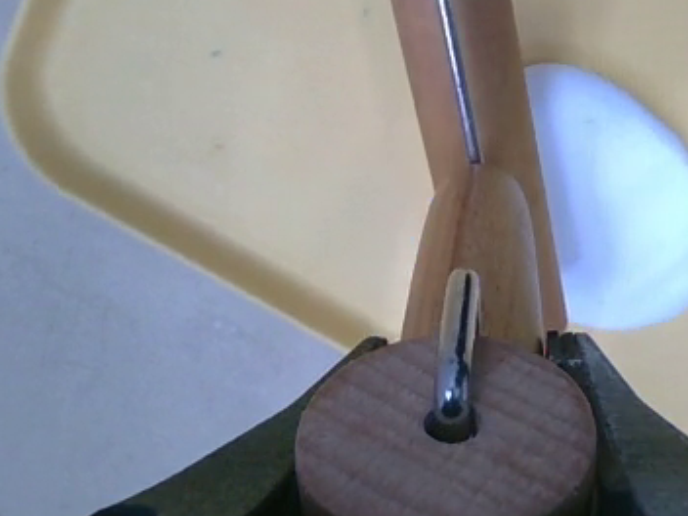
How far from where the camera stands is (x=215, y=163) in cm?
28.9

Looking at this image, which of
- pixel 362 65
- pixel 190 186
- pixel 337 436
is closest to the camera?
pixel 337 436

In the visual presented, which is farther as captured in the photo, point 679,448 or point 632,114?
point 632,114

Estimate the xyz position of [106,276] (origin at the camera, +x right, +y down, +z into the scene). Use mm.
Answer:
(-80, 6, 318)

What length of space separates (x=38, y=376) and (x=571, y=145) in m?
0.217

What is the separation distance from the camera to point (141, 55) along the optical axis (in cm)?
28.3

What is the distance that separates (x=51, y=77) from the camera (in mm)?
295

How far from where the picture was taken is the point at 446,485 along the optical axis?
81 mm

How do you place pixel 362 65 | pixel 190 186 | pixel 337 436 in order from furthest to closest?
1. pixel 190 186
2. pixel 362 65
3. pixel 337 436

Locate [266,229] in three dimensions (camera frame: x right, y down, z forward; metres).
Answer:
(-0.024, -0.010, 0.293)

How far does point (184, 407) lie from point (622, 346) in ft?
0.529

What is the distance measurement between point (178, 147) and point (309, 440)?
0.704ft

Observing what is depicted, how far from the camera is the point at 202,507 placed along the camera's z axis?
0.081m

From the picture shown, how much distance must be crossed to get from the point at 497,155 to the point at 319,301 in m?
0.115

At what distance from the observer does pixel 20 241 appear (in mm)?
322

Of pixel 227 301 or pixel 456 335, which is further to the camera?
pixel 227 301

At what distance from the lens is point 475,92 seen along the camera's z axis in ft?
0.642

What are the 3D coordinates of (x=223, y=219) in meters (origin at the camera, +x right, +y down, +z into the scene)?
(-0.038, -0.013, 0.296)

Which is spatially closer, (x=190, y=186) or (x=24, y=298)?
(x=190, y=186)

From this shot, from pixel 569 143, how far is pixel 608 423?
0.159 m

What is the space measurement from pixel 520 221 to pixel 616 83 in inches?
3.87

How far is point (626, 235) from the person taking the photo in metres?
0.250

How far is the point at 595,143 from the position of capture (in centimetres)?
24.1
